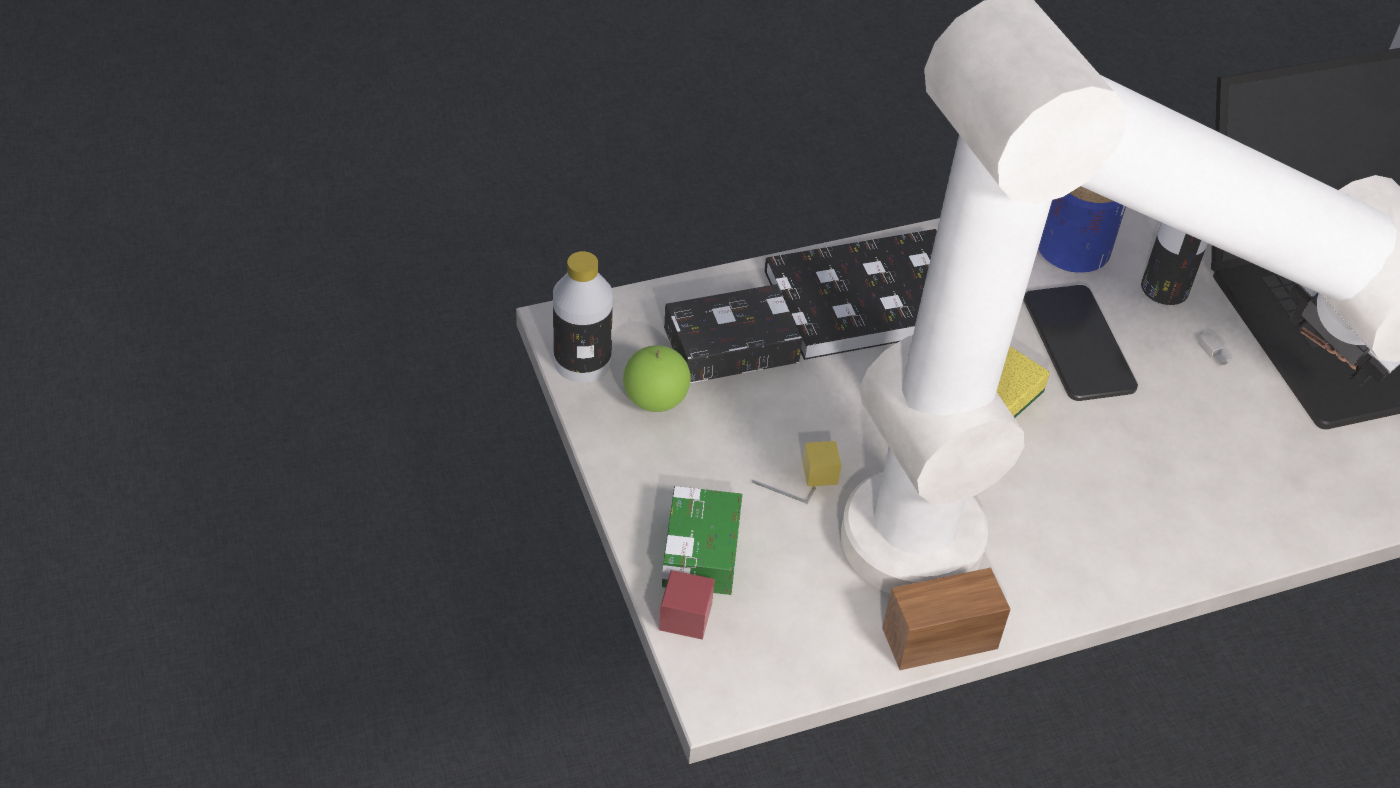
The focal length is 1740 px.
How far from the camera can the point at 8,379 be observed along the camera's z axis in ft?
9.519

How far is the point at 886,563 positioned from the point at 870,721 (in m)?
0.985

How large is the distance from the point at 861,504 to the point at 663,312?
343mm

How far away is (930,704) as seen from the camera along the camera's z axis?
2.571 metres

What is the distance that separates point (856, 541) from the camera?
1.633 metres

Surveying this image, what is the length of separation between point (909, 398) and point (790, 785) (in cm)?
112.0

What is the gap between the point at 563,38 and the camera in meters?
3.595

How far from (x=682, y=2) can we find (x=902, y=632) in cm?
239.6

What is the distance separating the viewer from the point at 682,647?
1587 mm

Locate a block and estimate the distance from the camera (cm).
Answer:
(945, 618), 154.4 cm

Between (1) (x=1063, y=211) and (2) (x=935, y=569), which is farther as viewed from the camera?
(1) (x=1063, y=211)

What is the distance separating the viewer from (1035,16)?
1267 millimetres

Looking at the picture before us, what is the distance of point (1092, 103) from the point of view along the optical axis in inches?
48.21

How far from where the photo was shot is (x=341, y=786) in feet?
7.984

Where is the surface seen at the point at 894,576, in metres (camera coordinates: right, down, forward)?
(0.180, 0.169, 1.613)

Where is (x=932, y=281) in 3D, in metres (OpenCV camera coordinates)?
(0.188, -0.091, 1.403)

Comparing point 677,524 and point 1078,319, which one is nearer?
point 677,524

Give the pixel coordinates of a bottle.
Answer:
(582,321)

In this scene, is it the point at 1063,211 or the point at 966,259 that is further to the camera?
the point at 1063,211
